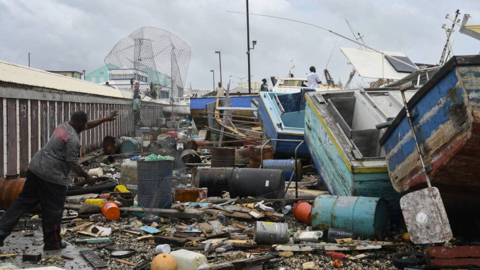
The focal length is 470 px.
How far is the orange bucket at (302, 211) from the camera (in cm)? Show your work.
Endpoints: (303, 200), (303, 223)
Actual size ≈ 31.1 cm
Apparent size = 223 - 200 = 23 px
Depth = focal length × actual size / apparent size = 470 × 31.1 / 23 = 635.5 cm
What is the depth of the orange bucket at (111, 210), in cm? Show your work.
Endpoints: (110, 201), (110, 220)
Actual size ≈ 28.4 cm
Apparent size = 220 - 201 = 19 px
Depth = focal length × actual size / apparent size = 470 × 28.4 / 19 = 702.5 cm
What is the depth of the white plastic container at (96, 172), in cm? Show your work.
Endpoints: (87, 173), (103, 170)
Actual size ≈ 33.4 cm
Apparent size = √((103 - 87)² + (173 - 170)²) = 16 px
Depth = focal length × actual size / apparent size = 470 × 33.4 / 16 = 981.1 cm
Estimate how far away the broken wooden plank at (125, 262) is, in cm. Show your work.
Endpoints: (115, 258), (135, 266)
Actual size ≈ 23.4 cm
Apparent size = √((135 - 115)² + (266 - 258)²) = 22 px
Depth = focal length × actual size / apparent size = 470 × 23.4 / 22 = 499.9 cm
